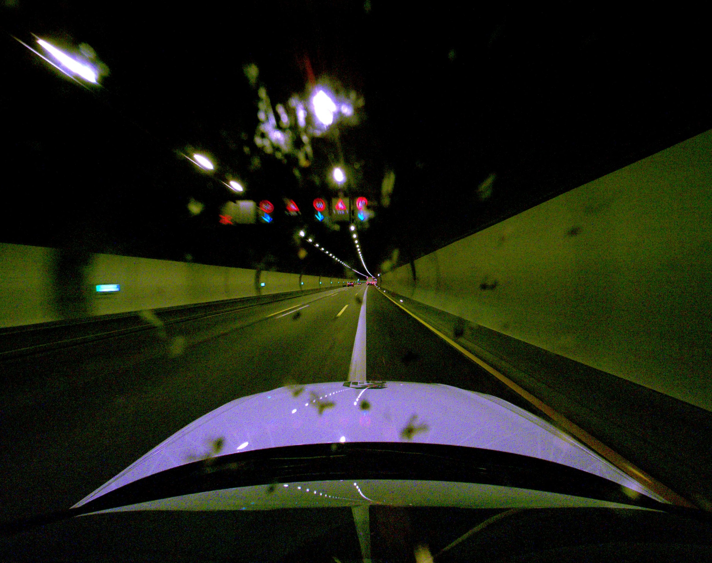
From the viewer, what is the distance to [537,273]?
599cm

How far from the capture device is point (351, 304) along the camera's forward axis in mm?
18032

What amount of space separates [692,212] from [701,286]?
85 centimetres

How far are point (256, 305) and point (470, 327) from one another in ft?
47.1

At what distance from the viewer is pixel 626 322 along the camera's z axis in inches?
152

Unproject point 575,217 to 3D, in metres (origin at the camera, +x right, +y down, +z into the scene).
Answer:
(3.86, -1.10, 4.79)

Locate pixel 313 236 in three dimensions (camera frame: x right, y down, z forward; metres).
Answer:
(-6.40, -5.89, 36.18)

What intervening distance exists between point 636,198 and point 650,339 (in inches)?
75.4

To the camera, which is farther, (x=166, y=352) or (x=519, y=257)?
(x=519, y=257)

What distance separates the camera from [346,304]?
17.8 m

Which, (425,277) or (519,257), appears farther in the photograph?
(425,277)

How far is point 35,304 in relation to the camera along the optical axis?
10.4 meters

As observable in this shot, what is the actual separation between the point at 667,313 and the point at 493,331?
3923mm

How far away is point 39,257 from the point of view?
10.5m

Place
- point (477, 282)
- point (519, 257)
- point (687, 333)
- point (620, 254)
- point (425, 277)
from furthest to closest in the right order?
point (425, 277), point (477, 282), point (519, 257), point (620, 254), point (687, 333)

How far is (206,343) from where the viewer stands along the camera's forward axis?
22.7ft

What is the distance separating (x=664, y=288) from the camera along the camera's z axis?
3.42m

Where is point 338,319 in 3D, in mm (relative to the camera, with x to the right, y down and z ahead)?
(-916, 1592, 10766)

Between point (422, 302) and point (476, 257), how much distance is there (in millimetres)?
7786

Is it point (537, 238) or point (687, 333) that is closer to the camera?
point (687, 333)

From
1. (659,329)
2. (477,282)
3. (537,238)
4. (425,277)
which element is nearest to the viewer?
(659,329)

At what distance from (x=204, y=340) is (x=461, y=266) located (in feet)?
30.5

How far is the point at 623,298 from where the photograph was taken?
155 inches
